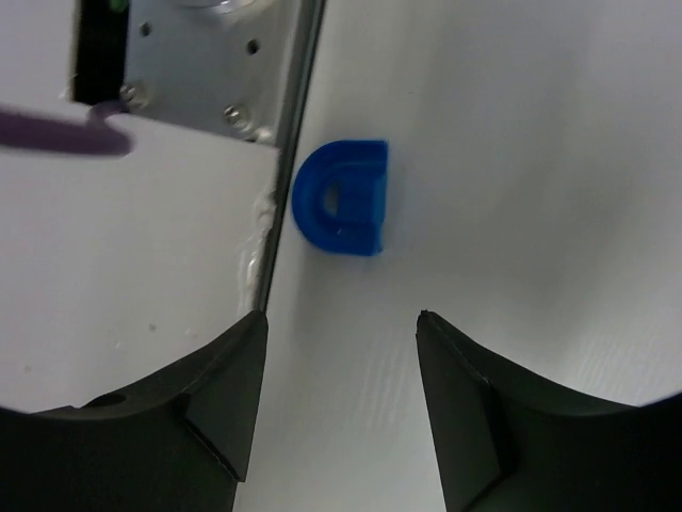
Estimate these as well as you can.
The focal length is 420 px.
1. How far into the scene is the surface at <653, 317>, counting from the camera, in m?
0.158 m.
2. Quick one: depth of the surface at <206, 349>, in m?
0.106 m.
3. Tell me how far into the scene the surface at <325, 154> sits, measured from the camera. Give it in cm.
18.0 cm.
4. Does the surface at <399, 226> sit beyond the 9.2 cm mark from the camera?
Yes.
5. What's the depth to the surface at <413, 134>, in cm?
17.6 cm.
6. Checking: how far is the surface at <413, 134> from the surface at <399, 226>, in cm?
3.9 cm.
